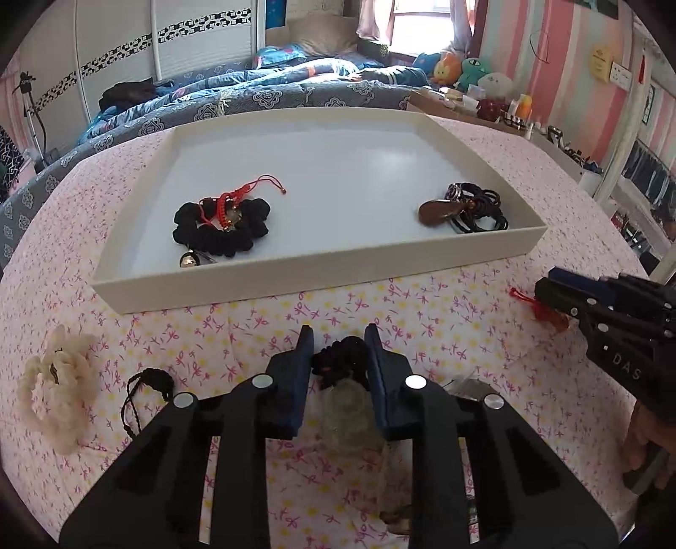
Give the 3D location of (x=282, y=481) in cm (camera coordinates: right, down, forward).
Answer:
(-2.4, 9.2, 8.4)

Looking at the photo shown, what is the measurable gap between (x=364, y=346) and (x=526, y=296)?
137mm

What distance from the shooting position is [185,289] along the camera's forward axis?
123 mm

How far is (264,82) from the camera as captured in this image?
989 millimetres

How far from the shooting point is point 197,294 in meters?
0.128

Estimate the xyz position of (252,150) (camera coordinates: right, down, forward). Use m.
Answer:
(-0.093, -0.130, 0.256)

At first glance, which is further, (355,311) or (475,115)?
(475,115)

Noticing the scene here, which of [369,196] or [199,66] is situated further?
[199,66]

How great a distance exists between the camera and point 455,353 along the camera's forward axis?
0.428 ft

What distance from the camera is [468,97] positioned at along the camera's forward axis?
574mm

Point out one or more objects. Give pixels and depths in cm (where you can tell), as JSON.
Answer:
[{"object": "black-corded clear pendant", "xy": [344, 395]}, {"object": "blue quilt", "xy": [254, 97], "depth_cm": 57.8}, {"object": "black cord", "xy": [146, 387]}, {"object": "red cord", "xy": [220, 224]}, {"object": "cream scrunchie", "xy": [55, 380]}, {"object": "shallow white tray", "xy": [296, 281], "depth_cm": 13.9}]

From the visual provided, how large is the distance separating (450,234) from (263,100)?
658 mm

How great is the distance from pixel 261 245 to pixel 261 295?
4.1cm

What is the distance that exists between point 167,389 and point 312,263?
101mm

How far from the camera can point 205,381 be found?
4.33 inches

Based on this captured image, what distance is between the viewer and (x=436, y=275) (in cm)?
16.5

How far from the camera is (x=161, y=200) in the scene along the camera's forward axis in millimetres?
197

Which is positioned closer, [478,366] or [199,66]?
[478,366]
